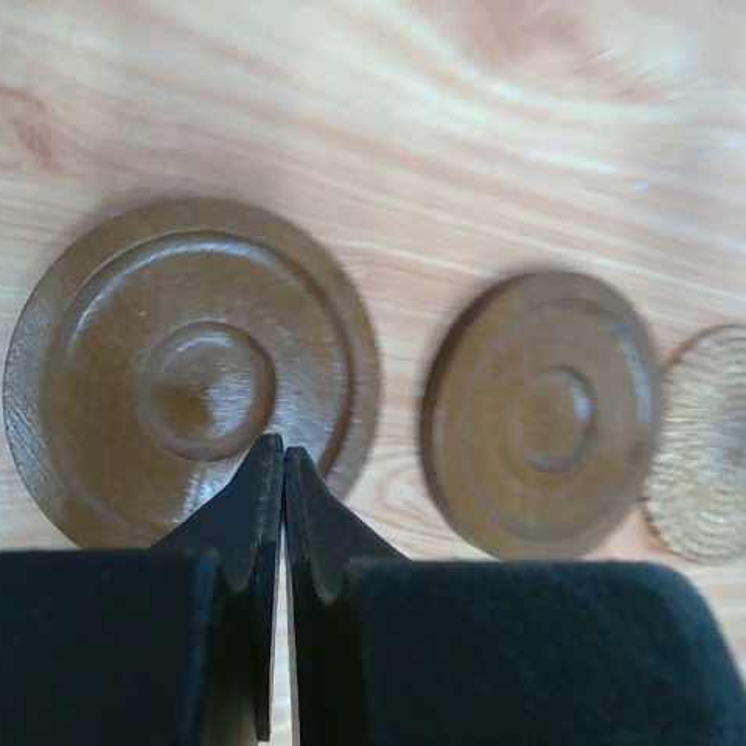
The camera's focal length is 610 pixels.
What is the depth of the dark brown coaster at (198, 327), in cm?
17.3
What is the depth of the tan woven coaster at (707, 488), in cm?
27.1
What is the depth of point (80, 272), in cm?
15.7
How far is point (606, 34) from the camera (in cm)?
22.6
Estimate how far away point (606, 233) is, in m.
0.23
